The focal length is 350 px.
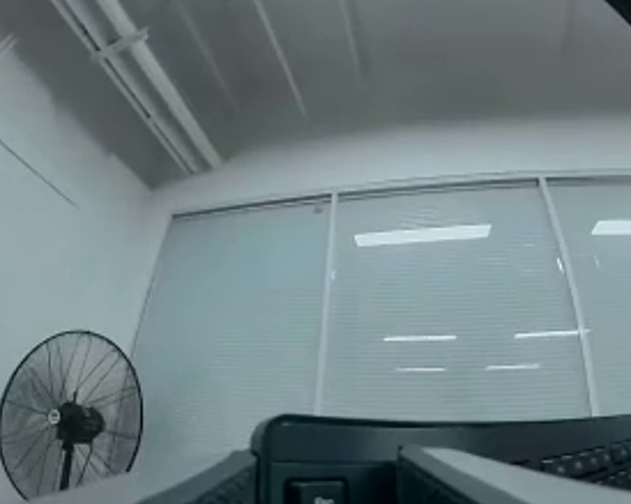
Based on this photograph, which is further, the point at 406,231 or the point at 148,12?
the point at 148,12

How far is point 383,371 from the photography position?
94.3 centimetres

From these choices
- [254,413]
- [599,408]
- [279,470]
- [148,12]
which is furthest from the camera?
[148,12]

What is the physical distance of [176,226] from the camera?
1.35 m

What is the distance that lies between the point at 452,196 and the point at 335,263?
1.347 ft

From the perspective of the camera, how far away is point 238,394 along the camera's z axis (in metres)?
1.05

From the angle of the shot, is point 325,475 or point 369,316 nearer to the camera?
point 325,475

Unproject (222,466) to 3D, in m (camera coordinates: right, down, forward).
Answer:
(-0.024, 0.055, 0.078)

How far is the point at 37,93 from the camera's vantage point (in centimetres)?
98.3

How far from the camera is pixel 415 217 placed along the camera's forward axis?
1.02 m

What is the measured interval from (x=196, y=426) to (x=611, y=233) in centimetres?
143.3

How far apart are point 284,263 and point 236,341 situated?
308mm

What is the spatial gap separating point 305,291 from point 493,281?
1.841 ft

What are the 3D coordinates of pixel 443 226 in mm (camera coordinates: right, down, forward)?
(373, -78, 982)

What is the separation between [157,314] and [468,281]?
1101 millimetres

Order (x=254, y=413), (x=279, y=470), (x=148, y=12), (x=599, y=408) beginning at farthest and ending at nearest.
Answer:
(x=148, y=12) → (x=254, y=413) → (x=599, y=408) → (x=279, y=470)

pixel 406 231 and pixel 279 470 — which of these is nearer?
pixel 279 470

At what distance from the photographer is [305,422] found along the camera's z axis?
0.09 meters

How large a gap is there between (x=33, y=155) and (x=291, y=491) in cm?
137.2

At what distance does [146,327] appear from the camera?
1.26m

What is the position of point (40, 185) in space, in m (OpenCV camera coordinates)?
(-0.935, -0.247, 1.013)

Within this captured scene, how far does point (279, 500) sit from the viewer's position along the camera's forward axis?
0.258 ft

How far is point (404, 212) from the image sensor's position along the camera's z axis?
103.6 cm
